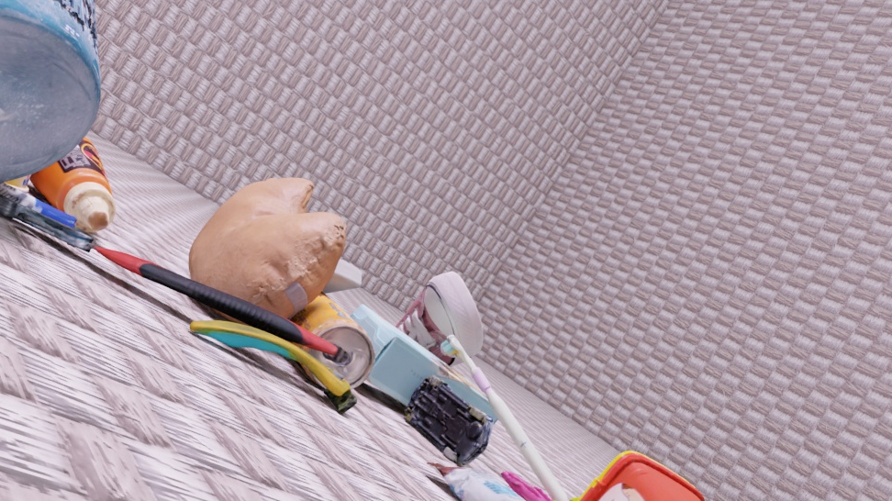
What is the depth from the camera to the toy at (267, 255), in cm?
75.5
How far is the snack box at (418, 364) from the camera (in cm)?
81.8
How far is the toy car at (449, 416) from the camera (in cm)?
73.0
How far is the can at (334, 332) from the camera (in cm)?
72.3
